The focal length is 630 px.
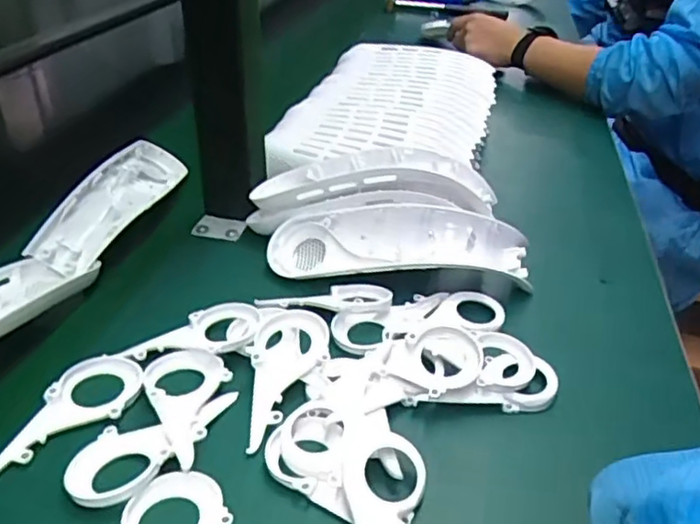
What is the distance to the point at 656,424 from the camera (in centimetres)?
49.3

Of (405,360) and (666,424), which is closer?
(405,360)

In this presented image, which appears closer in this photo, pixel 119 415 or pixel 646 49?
pixel 119 415

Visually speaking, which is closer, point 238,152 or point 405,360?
point 405,360

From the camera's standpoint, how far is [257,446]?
35.1 cm

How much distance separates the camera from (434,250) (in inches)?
18.67

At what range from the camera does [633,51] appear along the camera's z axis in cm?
78.5

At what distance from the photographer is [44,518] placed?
31.6cm

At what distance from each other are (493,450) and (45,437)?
24.3cm

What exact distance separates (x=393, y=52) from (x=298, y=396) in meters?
0.580

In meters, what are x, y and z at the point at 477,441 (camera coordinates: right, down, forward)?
(0.074, 0.104, 0.363)

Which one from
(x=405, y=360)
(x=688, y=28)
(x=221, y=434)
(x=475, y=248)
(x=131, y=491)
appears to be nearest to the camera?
(x=131, y=491)

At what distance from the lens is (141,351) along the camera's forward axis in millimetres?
404

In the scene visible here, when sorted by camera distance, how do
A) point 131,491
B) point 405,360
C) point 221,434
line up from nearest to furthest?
point 131,491 < point 221,434 < point 405,360

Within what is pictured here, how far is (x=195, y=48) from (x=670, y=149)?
74.2 cm

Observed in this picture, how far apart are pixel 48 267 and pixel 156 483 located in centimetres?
22.7

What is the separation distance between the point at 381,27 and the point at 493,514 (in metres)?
1.108

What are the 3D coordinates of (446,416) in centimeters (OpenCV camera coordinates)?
(5.8, 9.2, 37.3)

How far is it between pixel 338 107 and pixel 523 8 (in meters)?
0.996

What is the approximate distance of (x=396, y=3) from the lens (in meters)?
1.265

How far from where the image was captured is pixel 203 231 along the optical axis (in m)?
0.534

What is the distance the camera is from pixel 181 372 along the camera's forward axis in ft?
1.305

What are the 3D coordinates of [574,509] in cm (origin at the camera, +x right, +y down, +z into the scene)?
(11.8, 13.0, 32.5)
